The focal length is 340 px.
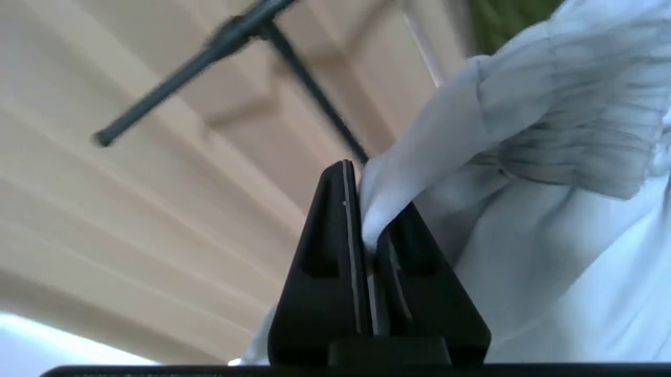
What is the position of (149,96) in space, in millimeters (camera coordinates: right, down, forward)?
(-246, -125, 465)

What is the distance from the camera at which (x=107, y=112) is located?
2.230 feet

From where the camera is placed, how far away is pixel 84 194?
0.803 meters

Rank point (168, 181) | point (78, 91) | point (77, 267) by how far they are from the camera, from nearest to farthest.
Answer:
1. point (78, 91)
2. point (168, 181)
3. point (77, 267)

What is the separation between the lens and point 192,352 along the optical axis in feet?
4.894

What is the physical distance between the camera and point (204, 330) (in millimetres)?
1366

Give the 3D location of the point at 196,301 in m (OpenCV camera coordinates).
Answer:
(-0.462, 0.388, 1.183)

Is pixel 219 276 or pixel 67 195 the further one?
pixel 219 276

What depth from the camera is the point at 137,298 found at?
3.799 ft

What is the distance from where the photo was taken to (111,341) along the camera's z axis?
50.14 inches

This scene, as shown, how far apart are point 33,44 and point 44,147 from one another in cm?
22.0

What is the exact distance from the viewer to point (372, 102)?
0.736 meters

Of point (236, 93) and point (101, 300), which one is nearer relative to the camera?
point (236, 93)

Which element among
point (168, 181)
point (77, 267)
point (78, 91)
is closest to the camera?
point (78, 91)

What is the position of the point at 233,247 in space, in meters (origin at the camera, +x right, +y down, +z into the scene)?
(-0.269, 0.163, 0.950)

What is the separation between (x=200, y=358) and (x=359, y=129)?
1316 mm

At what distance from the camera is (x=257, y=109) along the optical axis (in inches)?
27.30

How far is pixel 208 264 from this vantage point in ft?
3.326

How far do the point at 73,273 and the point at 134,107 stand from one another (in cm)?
83.4

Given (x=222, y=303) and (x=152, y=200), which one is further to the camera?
(x=222, y=303)

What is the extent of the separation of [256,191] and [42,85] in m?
0.451

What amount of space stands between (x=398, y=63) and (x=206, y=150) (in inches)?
17.25

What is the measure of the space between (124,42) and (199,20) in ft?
0.402
